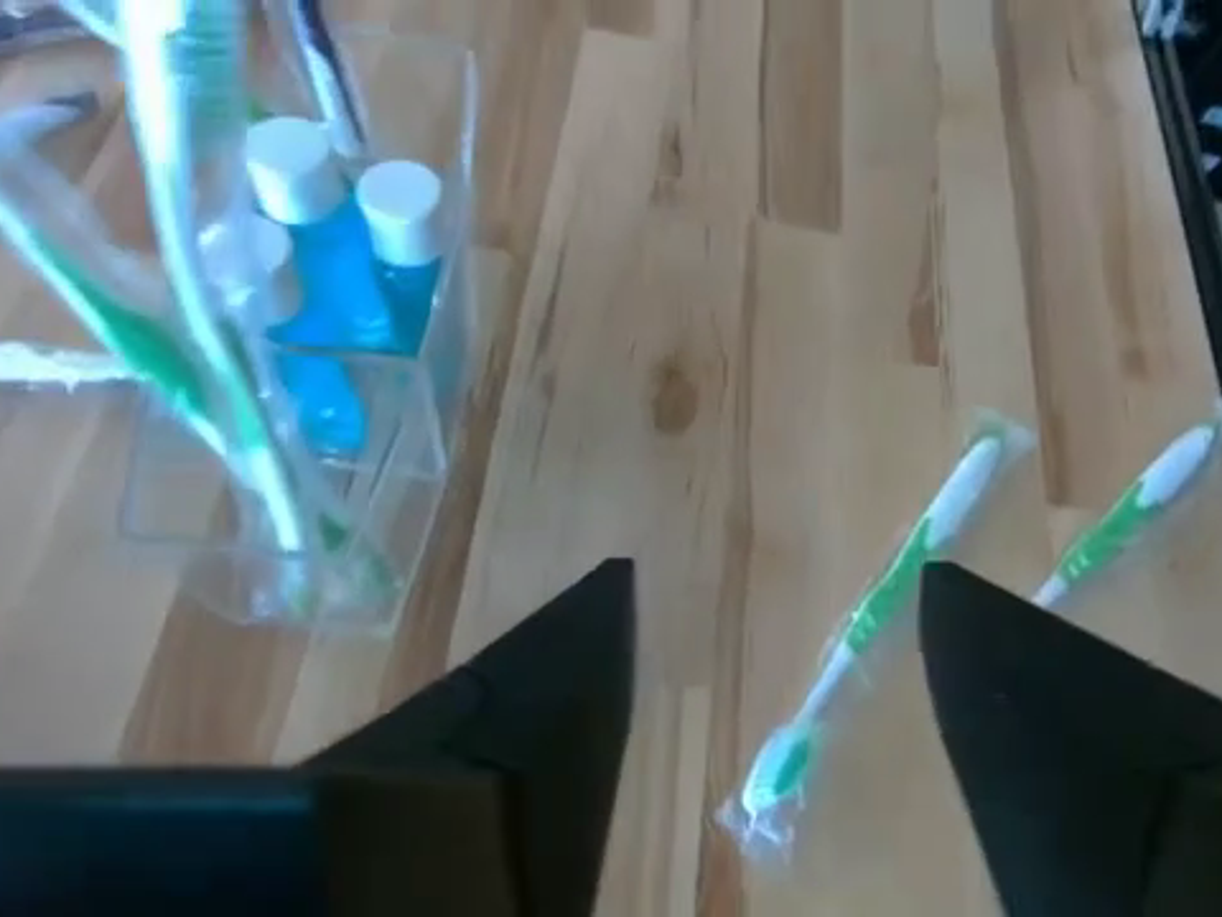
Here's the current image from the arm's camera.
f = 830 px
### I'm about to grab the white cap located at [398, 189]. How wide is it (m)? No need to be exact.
0.02m

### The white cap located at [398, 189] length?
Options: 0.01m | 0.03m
0.03m

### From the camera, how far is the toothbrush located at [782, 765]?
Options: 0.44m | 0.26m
0.26m

